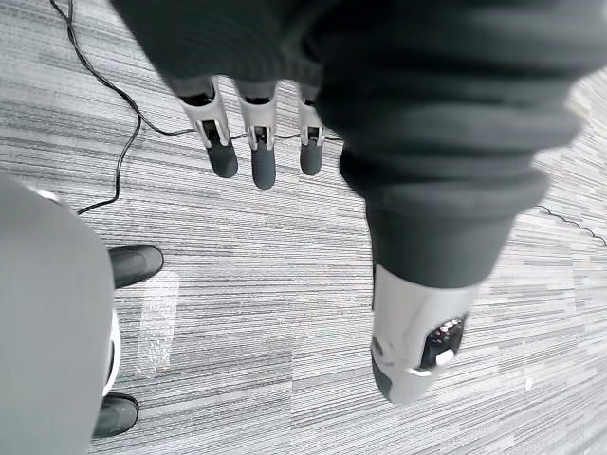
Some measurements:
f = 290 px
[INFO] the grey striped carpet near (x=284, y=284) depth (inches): 26
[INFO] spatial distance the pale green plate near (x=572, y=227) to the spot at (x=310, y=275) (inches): can't see any pale green plate
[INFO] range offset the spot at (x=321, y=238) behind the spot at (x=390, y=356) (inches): 25
